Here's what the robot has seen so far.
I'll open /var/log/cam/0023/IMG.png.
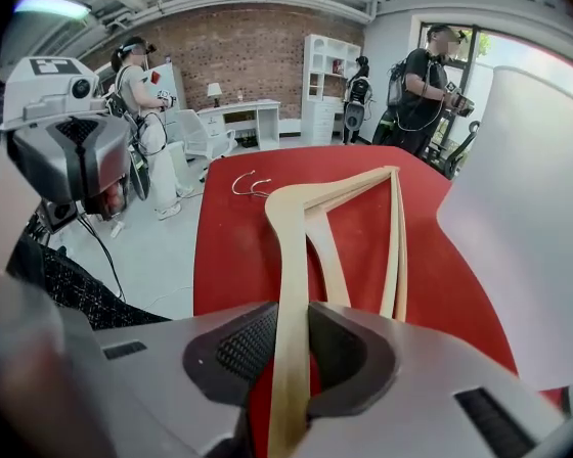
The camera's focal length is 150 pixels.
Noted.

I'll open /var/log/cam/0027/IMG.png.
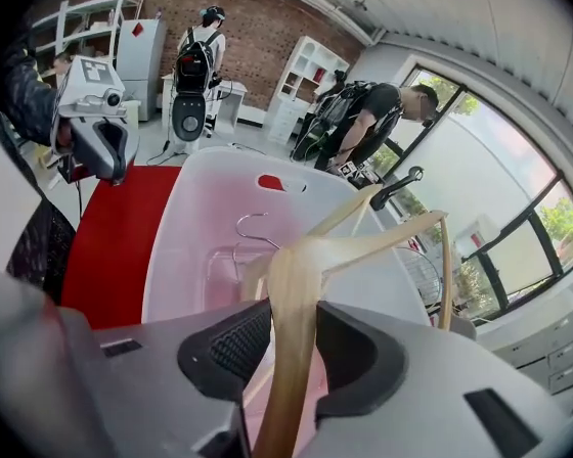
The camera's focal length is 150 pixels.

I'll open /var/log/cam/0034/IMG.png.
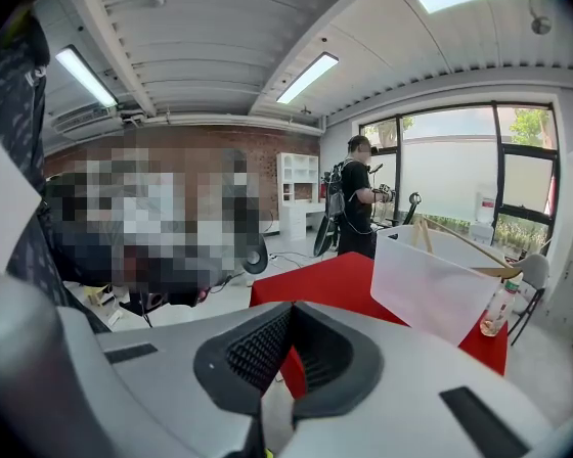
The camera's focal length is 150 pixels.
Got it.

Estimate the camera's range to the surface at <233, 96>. ~2.280 metres.
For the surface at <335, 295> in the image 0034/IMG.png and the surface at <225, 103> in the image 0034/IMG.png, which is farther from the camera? The surface at <225, 103> in the image 0034/IMG.png.
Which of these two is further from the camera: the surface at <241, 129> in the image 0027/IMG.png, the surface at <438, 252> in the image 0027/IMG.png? The surface at <241, 129> in the image 0027/IMG.png.
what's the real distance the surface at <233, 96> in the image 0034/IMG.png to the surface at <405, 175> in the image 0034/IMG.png ~3.584 metres.
